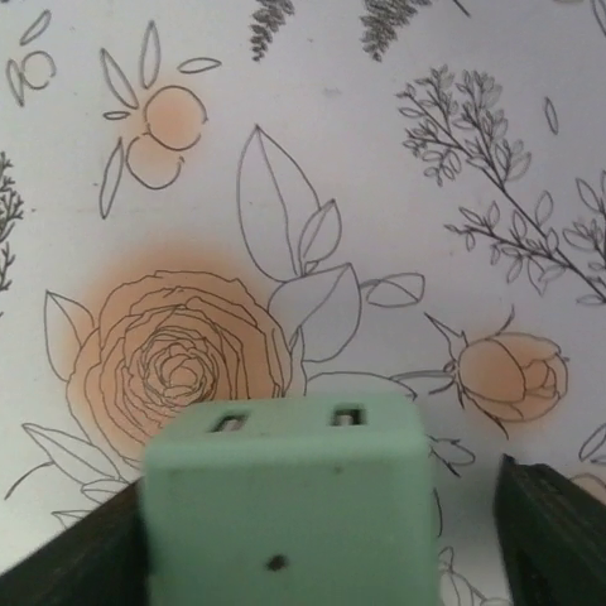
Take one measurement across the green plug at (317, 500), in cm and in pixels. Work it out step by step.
True size ≈ 4.0 cm
Endpoints: (140, 500), (432, 500)
Apparent size = 432 - 140 = 292 px
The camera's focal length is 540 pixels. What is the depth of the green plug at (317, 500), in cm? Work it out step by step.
Depth = focal length × true size / apparent size = 540 × 4.0 / 292 = 7.4 cm
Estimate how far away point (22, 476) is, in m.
0.099
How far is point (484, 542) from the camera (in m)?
0.098
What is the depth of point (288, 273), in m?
0.093
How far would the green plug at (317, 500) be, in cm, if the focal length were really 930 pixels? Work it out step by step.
Depth = focal length × true size / apparent size = 930 × 4.0 / 292 = 12.7 cm
